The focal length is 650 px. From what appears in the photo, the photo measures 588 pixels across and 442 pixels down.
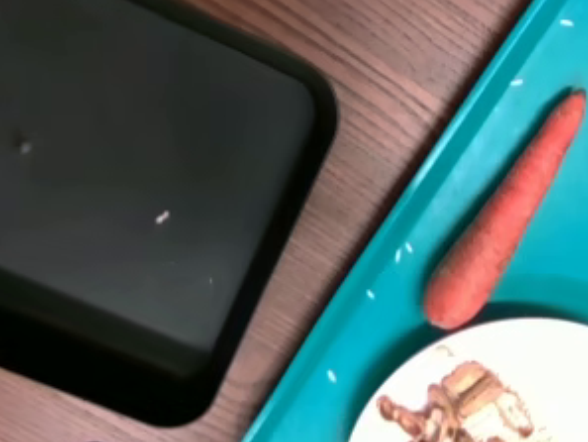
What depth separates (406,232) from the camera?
323 mm

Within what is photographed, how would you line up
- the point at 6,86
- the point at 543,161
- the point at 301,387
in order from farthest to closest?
the point at 301,387 → the point at 6,86 → the point at 543,161

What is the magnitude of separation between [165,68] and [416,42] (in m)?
0.119

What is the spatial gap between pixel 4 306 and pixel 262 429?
0.487 feet

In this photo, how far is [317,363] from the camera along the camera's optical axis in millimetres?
341

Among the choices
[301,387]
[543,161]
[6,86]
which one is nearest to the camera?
[543,161]

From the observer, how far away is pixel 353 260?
331 mm

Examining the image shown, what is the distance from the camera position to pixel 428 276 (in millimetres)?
327

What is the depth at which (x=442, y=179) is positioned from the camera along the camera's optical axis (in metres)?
0.316

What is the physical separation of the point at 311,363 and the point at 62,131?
0.558ft

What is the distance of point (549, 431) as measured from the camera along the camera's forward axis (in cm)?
33.2

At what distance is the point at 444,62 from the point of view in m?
0.307

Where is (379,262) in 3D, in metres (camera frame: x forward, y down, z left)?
(0.326, 0.021, -0.044)

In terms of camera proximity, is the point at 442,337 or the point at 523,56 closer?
the point at 523,56

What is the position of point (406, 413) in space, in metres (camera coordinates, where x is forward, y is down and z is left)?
(0.337, 0.103, -0.061)

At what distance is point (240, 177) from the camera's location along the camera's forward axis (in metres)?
0.320

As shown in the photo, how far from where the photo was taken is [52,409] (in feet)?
1.168

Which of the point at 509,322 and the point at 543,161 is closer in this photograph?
the point at 543,161

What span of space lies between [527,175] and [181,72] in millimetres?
170

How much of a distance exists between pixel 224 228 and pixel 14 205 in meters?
0.104

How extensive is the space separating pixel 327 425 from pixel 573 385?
134mm

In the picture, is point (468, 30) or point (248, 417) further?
point (248, 417)

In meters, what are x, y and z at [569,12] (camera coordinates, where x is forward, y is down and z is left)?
(0.296, -0.097, -0.129)
